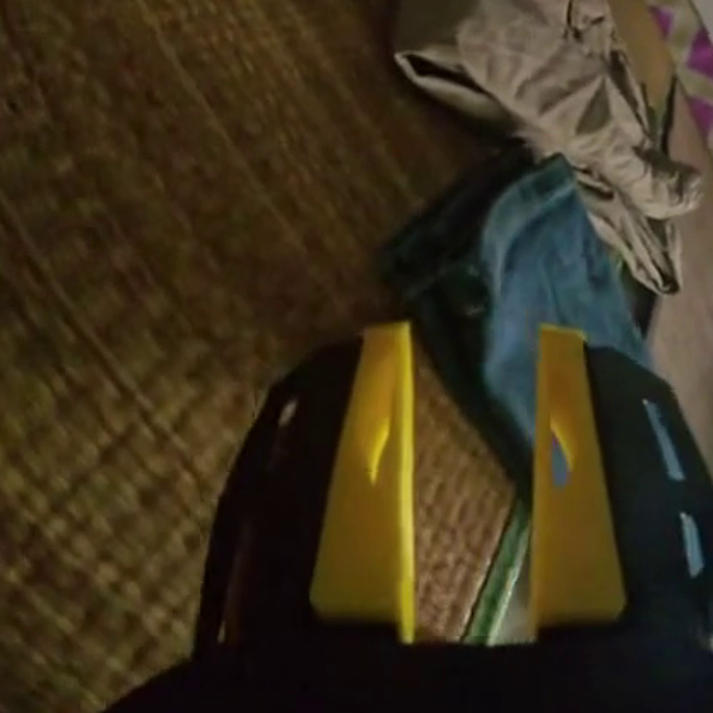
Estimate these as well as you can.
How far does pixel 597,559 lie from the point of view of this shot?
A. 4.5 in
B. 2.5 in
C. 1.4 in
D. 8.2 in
B. 2.5 in
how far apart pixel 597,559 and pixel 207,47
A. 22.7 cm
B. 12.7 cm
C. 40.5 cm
A. 22.7 cm
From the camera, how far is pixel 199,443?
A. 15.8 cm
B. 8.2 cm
A. 15.8 cm
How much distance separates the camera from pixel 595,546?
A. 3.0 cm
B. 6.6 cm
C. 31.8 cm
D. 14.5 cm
B. 6.6 cm
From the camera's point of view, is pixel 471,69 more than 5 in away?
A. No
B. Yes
B. Yes
